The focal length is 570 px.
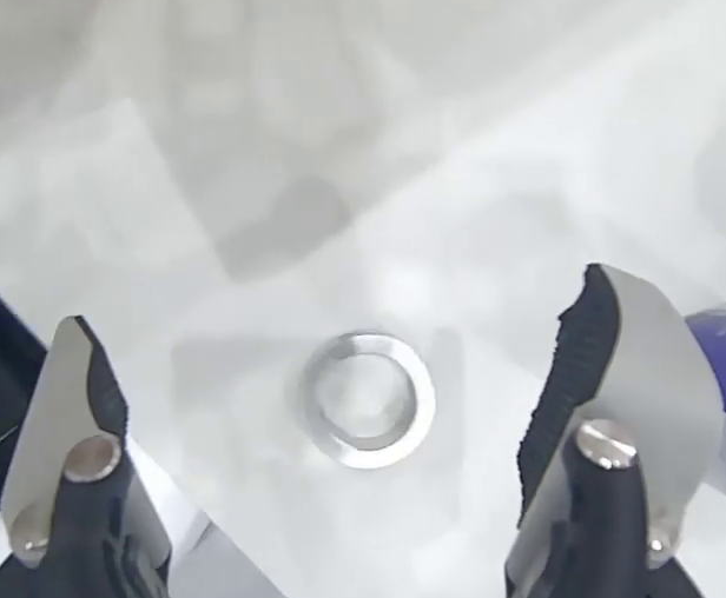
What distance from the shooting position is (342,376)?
0.219 m

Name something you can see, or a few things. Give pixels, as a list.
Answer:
- ring (368,398)

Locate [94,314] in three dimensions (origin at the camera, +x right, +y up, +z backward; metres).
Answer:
(-0.105, -0.007, -0.214)

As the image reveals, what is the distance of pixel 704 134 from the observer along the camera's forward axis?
218 mm

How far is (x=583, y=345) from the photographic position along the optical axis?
0.096m

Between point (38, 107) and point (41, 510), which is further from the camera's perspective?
point (38, 107)

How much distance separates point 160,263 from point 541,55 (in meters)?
0.166

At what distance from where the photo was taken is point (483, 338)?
0.219m

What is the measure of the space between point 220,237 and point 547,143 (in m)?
0.130

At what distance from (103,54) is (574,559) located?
226 mm

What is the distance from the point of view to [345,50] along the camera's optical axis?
213 mm

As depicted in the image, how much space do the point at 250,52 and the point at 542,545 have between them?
0.197 metres

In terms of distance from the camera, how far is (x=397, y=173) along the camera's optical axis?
8.48 inches

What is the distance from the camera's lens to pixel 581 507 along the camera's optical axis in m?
0.074

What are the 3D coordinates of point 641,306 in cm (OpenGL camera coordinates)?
(4.6, -0.2, -9.5)

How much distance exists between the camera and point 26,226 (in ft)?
0.693

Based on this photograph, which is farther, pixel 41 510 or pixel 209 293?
pixel 209 293
